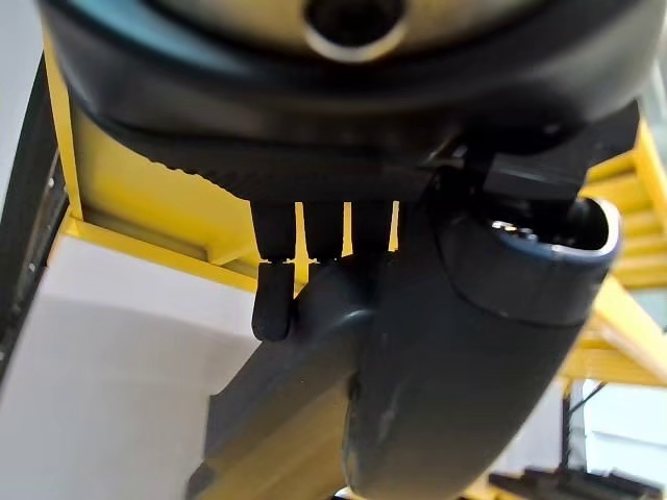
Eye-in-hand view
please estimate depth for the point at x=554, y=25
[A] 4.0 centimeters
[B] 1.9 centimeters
[A] 4.0 centimeters

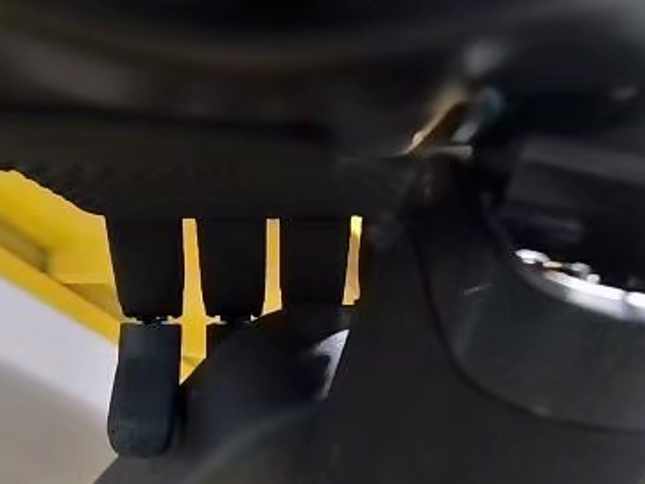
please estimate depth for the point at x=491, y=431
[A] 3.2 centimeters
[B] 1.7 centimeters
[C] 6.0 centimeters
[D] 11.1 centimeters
[C] 6.0 centimeters

